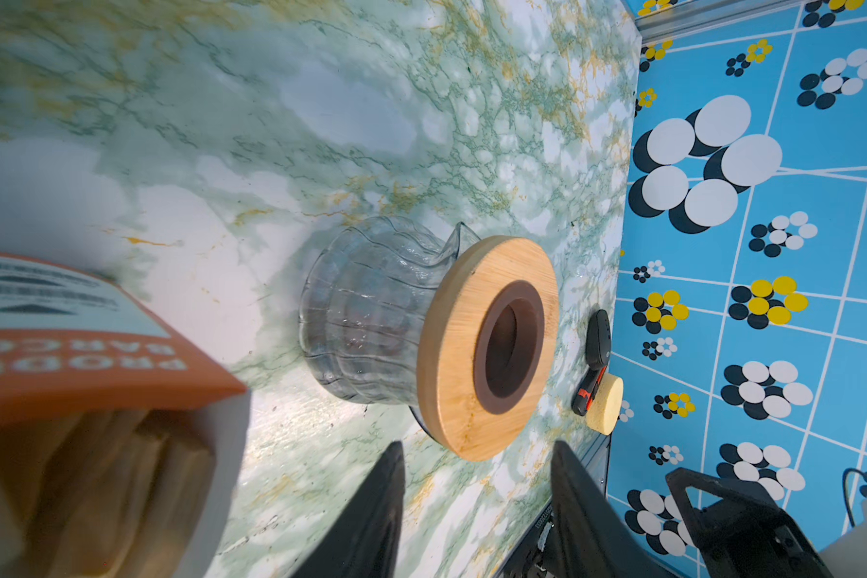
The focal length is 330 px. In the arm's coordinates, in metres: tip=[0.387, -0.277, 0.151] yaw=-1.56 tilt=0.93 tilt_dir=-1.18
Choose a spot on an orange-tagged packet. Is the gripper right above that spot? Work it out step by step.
Orange-tagged packet: pixel (121, 371)
Going straight down, the gripper lands at: (277, 344)
Offset right in the picture ≈ -0.062 m
Offset up in the picture ≈ 0.039 m (measured in the arm's xy plane; from this camera angle, the point appears below the landing spot)
Picture right, in the arm's axes = (cos(yaw), sin(yaw)) = (cos(-1.56), sin(-1.56)) = (0.011, -1.000)
Picture up, in the arm's axes = (-sin(yaw), cos(yaw)) = (1.000, 0.011)
Move = offset right × picture right + offset up × picture up = -0.062 × (0.011, -1.000) + 0.039 × (1.000, 0.011) = (0.038, 0.062) m
Goal = tip + move = (0.387, -0.277) + (0.038, 0.062) = (0.425, -0.215) m
Distance to move = √(0.038² + 0.062²) = 0.073 m
Lined up (within 0.02 m)? 0.073 ≥ 0.02, so no
